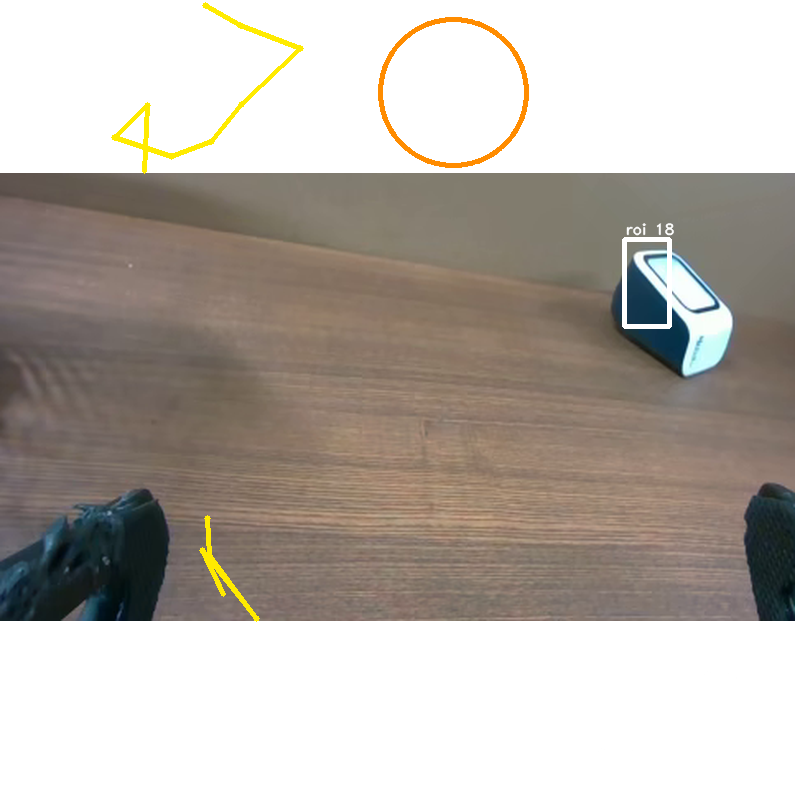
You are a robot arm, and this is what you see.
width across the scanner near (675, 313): 5 inches.
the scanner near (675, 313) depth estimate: 21 inches.
